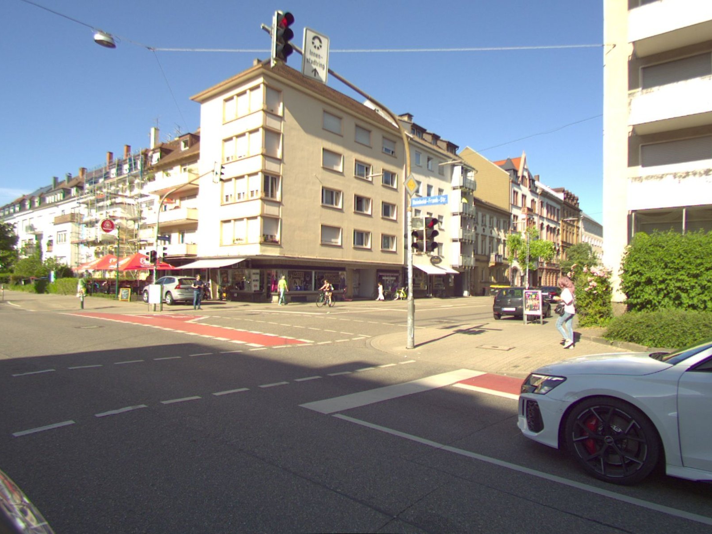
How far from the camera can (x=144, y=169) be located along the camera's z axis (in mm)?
40562

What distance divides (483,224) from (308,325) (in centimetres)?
4277

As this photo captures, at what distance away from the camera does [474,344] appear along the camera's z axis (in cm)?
1172

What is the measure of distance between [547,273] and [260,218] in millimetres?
58647

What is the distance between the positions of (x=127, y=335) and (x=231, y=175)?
2013 centimetres

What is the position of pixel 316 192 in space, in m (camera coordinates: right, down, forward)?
(-2.83, -5.18, 31.94)

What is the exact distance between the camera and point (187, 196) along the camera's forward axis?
121 ft

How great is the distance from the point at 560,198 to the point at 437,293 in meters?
47.1

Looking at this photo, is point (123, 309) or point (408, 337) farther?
point (123, 309)

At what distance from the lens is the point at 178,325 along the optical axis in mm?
14903

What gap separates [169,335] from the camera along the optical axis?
12.0m

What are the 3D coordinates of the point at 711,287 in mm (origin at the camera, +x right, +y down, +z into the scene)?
(8806, 489, 11010)

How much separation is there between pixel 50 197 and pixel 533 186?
70730mm

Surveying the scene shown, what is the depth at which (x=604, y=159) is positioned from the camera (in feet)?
55.3

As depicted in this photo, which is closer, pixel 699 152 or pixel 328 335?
pixel 328 335

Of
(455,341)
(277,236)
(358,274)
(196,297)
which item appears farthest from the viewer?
(358,274)

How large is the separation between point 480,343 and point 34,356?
998 cm

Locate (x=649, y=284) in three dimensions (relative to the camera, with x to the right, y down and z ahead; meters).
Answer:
(7.92, 0.45, 12.02)

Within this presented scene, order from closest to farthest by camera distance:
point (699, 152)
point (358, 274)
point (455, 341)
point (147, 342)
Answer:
point (147, 342)
point (455, 341)
point (699, 152)
point (358, 274)

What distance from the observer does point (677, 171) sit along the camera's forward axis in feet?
49.8

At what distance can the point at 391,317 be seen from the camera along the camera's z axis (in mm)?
20564

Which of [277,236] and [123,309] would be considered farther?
[277,236]

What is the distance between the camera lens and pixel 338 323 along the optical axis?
1714 cm
